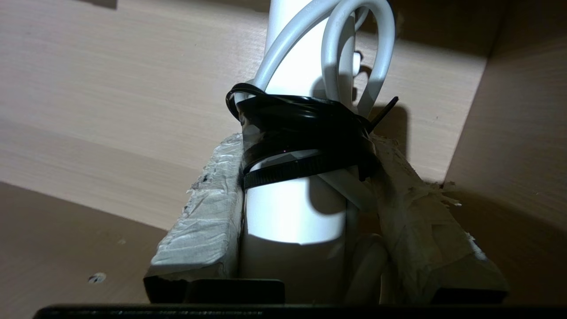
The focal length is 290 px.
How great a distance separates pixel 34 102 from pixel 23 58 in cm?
3.4

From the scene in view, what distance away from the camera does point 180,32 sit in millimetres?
202

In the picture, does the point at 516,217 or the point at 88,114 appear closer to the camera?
the point at 516,217

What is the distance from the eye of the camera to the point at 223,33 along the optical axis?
7.75 inches

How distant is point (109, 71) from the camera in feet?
0.704

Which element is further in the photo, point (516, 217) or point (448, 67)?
point (448, 67)

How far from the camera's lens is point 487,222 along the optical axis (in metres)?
0.139

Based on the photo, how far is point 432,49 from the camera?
17.8 centimetres

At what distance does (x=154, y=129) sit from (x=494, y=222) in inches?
8.73

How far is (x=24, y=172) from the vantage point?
0.242m

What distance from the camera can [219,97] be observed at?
0.671ft

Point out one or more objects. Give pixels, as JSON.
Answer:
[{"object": "black strap", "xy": [301, 141]}]

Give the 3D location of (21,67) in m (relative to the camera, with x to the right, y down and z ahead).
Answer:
(-0.213, -0.076, 0.226)

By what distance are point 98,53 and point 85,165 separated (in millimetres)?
90

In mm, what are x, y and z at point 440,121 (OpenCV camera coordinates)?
(100, -26, 184)

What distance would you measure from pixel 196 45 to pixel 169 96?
0.042m

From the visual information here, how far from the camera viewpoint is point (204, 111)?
0.208m
